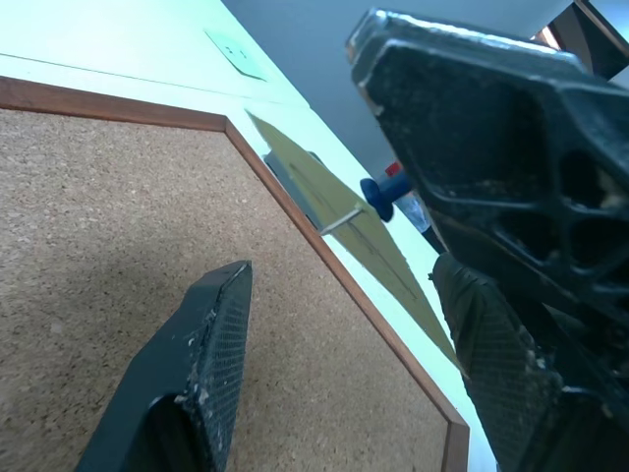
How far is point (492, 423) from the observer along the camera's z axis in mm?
74

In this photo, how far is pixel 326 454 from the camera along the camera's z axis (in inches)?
6.60

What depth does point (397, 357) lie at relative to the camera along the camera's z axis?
27.3cm

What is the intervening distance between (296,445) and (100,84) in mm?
236

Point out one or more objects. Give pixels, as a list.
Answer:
- blue pushpin [381,189]

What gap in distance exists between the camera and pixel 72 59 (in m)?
0.236

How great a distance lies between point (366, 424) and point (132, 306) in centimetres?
13.2

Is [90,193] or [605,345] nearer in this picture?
[605,345]

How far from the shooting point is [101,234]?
0.154 meters

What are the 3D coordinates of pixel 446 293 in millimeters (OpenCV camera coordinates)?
(33, 14, 98)

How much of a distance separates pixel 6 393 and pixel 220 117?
24.8cm

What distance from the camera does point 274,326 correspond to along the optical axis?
0.197 meters

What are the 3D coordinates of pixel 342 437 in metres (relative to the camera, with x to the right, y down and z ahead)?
(0.013, 0.094, 0.182)

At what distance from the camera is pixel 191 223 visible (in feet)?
0.656

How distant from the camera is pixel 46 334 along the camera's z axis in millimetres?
116

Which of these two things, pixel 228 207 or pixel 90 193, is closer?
pixel 90 193
